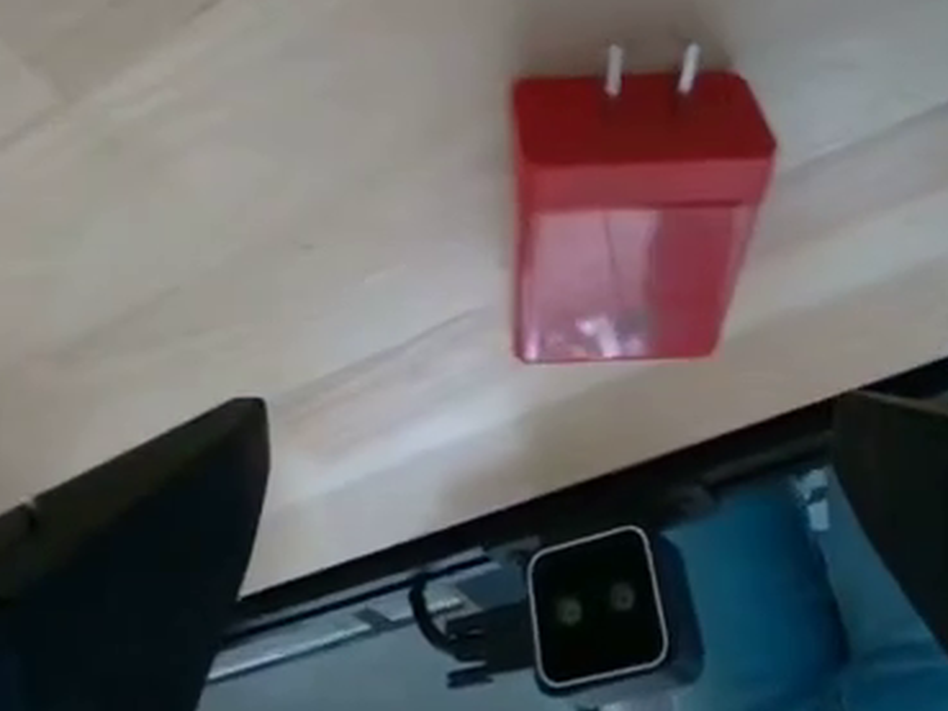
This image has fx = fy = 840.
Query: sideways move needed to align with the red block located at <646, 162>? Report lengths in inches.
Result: right: 0.7 in
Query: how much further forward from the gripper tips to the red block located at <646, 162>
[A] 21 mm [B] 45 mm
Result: [B] 45 mm
